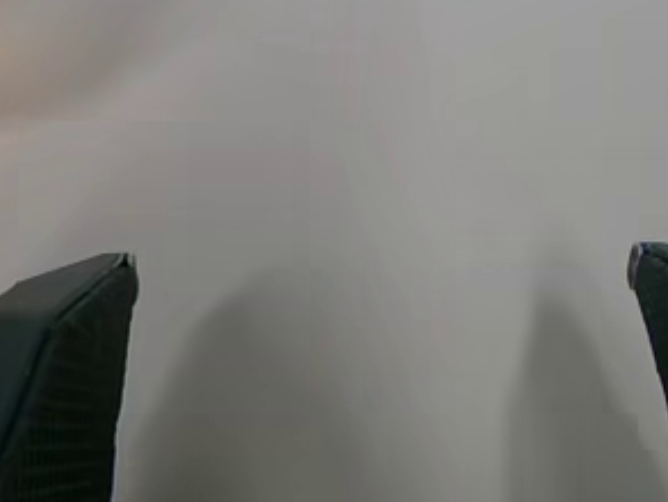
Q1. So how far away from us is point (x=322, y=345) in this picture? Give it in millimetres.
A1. 120 millimetres

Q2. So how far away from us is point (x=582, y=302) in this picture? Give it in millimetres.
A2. 128 millimetres

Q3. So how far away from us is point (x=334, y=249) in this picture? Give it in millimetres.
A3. 131 millimetres

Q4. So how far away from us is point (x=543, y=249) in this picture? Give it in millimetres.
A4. 134 millimetres

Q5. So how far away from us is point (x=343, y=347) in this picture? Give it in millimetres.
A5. 120 millimetres

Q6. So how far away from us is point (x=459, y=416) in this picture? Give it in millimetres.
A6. 115 millimetres

